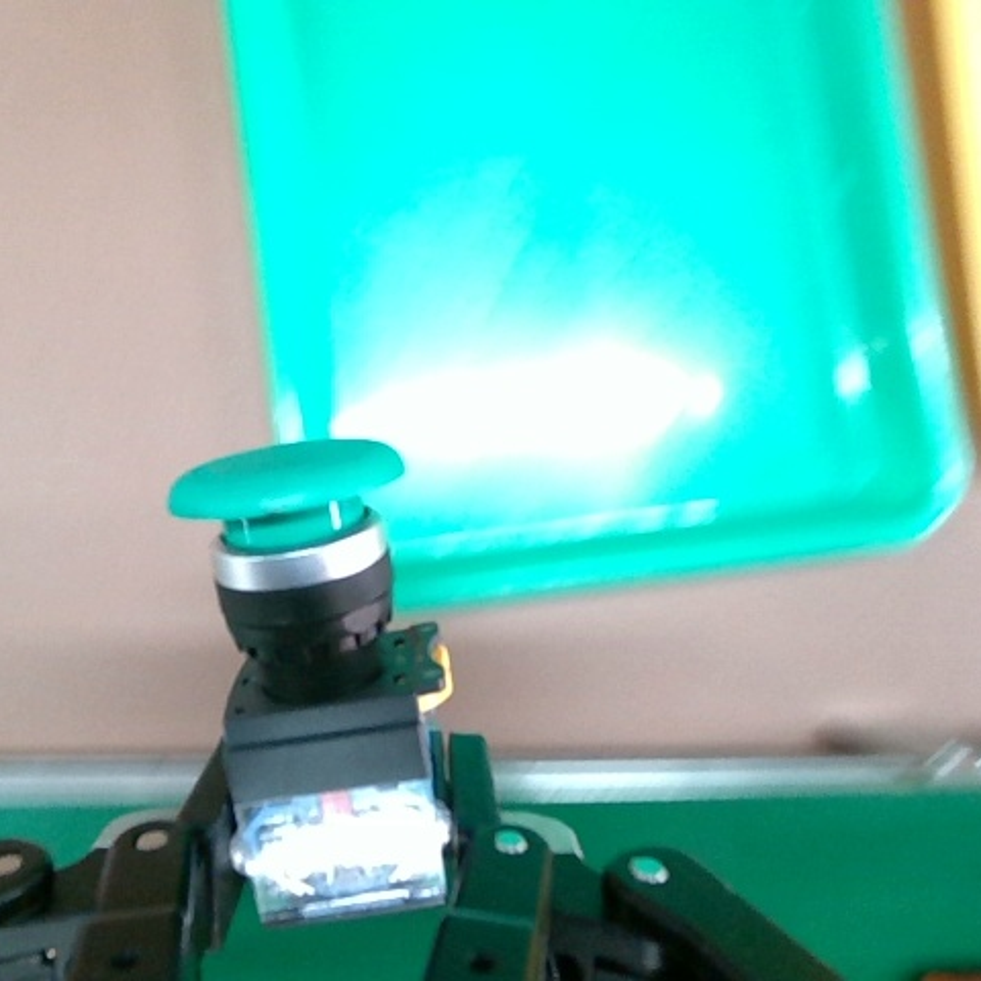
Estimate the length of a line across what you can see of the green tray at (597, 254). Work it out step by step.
Actual span ≈ 25.2 cm
Opposite edges: (266, 311), (928, 233)
Apparent span = √((928 − 266)² + (311 − 233)²) = 667 px
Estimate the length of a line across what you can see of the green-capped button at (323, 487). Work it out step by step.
Actual span ≈ 3.5 cm
Opposite edges: (195, 518), (404, 469)
Apparent span = √((404 − 195)² + (518 − 469)²) = 215 px
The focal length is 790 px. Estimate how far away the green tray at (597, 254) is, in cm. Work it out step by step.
Distance = focal length × actual span ÷ apparent span = 790 × 25.2 ÷ 667 = 29.8 cm
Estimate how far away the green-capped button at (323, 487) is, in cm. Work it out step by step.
Distance = focal length × actual span ÷ apparent span = 790 × 3.5 ÷ 215 = 12.9 cm
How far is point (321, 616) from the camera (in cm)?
12.3
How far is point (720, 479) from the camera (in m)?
0.315
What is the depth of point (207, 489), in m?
0.126
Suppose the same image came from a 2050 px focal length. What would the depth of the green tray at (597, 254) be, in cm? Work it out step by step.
Distance = focal length × actual span ÷ apparent span = 2050 × 25.2 ÷ 667 = 77.5 cm
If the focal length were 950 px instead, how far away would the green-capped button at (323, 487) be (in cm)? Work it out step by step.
Distance = focal length × actual span ÷ apparent span = 950 × 3.5 ÷ 215 = 15.5 cm
